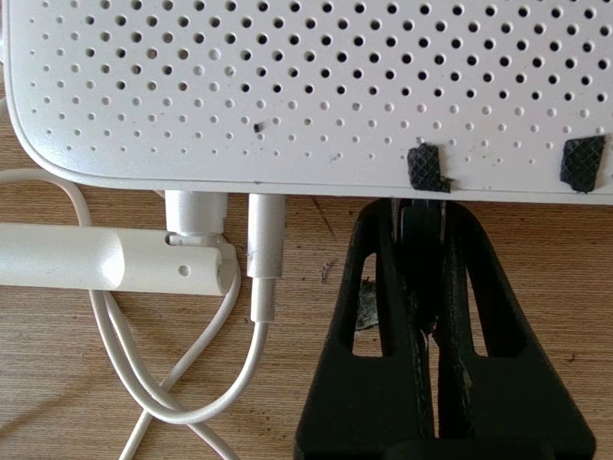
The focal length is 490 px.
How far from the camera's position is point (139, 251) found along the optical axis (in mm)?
132

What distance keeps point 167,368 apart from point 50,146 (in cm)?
8.0

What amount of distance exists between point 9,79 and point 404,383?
4.53 inches

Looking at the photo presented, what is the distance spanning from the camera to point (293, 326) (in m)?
0.159

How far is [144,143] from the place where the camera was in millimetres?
117

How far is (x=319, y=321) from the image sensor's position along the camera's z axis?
0.519 ft

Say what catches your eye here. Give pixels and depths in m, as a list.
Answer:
- router [372, 66]: 0.108 m

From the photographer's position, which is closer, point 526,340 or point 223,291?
point 526,340

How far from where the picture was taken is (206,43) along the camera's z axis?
113 mm

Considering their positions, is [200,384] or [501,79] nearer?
[501,79]

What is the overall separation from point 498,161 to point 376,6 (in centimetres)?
4.4

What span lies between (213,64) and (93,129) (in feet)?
0.103

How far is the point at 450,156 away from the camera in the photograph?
0.351ft

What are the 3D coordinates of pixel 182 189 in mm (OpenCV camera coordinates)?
(-28, -9, 119)

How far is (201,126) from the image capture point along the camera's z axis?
0.115m

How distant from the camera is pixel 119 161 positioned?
0.391ft

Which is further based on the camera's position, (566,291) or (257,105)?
(566,291)

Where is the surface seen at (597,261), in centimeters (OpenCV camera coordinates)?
(9.2, 1.0, 14.4)
